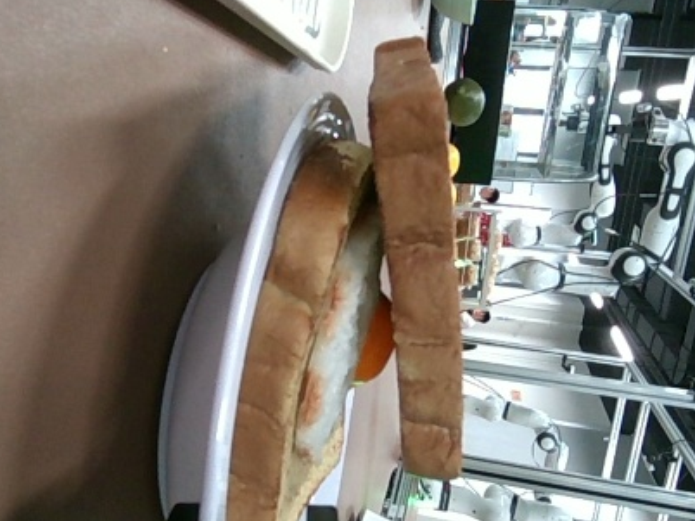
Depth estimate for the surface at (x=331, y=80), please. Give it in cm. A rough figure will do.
37 cm
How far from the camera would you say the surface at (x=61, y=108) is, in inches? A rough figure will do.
5 in
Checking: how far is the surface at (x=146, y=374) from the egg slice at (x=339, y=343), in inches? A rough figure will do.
2 in
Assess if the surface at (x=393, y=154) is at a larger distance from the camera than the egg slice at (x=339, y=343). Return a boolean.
false
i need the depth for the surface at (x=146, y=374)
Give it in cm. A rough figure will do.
18 cm
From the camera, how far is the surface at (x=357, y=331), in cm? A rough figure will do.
20 cm
